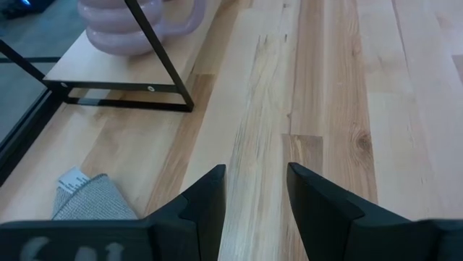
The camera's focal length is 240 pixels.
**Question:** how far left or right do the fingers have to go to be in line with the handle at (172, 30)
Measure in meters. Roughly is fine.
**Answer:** It's 0.08 m to the left.

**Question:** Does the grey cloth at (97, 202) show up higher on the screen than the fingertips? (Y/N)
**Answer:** N.

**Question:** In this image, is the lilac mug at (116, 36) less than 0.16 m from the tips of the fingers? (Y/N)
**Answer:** N

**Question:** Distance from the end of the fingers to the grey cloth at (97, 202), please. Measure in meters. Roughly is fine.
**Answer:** Around 0.17 m, I'd say.

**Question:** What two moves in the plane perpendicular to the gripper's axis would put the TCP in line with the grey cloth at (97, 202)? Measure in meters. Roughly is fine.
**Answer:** The in-plane displacement from the gripper axis to the grey cloth at (97, 202) amounts to 0.13 m to the left and 0.07 m down.

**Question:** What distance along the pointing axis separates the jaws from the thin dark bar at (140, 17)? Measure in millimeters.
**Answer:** Looks like 106 mm.

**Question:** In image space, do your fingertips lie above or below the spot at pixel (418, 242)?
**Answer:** The fingertips appear above the spot at pixel (418, 242) in the image.

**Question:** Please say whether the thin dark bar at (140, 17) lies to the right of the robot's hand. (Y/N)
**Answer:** N

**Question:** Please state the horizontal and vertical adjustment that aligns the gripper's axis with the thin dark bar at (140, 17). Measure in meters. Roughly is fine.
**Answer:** Move 0.08 m to the left and 0.08 m up.

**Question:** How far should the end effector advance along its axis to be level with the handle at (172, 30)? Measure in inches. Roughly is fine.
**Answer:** 8 in or so.

